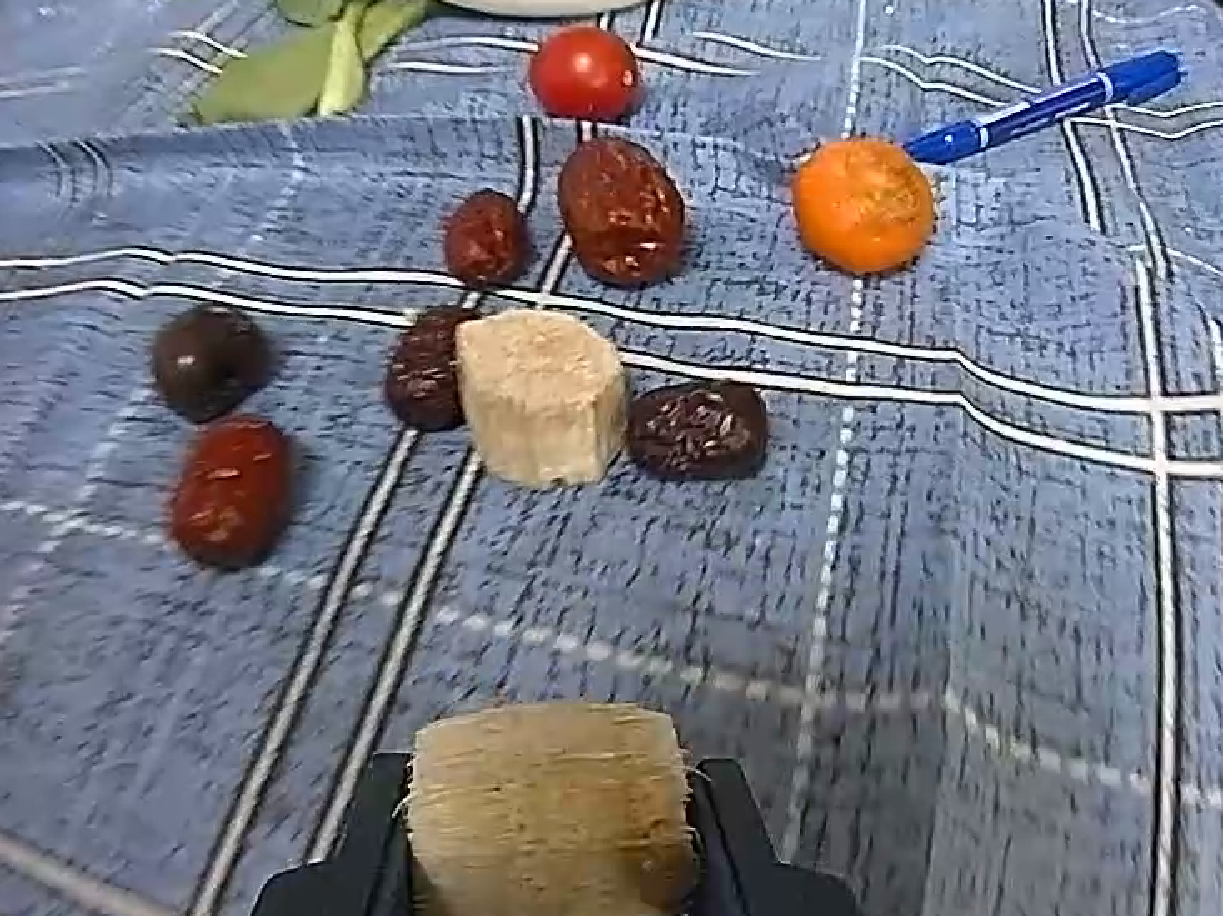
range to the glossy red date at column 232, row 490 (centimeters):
18.7
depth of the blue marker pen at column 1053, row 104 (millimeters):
259
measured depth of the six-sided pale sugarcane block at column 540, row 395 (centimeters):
18.4
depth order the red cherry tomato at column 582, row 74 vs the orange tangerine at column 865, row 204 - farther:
red cherry tomato
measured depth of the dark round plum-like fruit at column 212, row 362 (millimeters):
209
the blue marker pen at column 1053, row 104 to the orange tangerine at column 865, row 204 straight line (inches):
4.3
